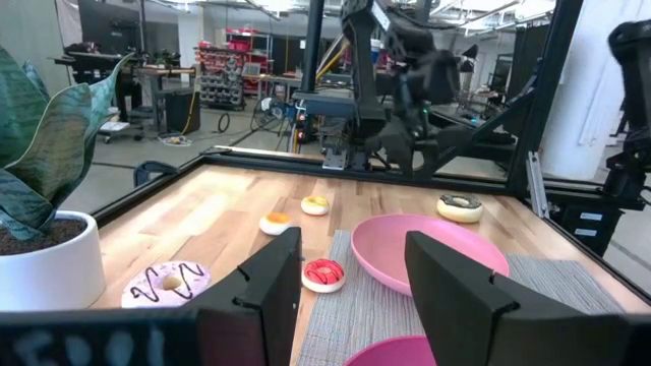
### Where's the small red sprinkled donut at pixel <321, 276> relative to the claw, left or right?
left

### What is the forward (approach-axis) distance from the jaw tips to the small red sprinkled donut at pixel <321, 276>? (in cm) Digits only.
22.6

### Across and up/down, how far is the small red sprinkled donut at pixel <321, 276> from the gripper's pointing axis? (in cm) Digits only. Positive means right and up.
[-1.8, -17.2]

